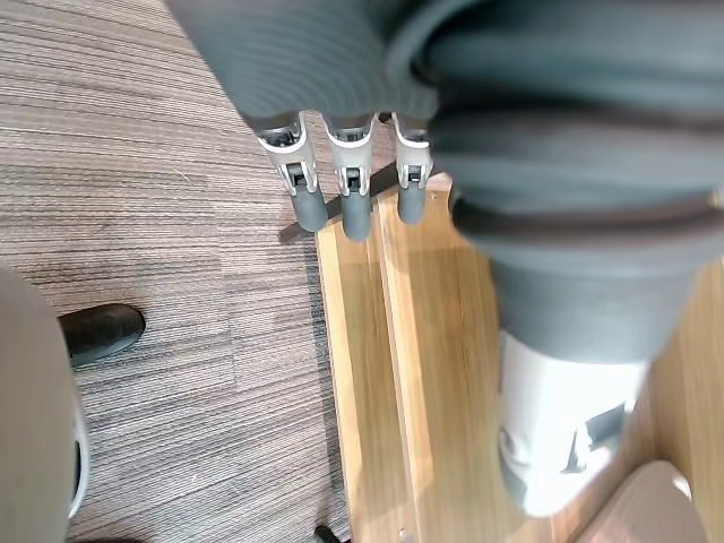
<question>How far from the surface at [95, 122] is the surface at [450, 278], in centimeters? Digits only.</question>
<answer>51.8</answer>
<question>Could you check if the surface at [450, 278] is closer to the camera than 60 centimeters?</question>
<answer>Yes.</answer>
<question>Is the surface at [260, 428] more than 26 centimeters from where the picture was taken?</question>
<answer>Yes.</answer>
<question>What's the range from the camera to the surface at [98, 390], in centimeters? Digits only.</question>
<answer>44.9</answer>
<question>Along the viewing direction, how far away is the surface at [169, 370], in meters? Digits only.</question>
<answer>0.493</answer>
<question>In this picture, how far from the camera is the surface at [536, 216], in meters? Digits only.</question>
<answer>0.053</answer>
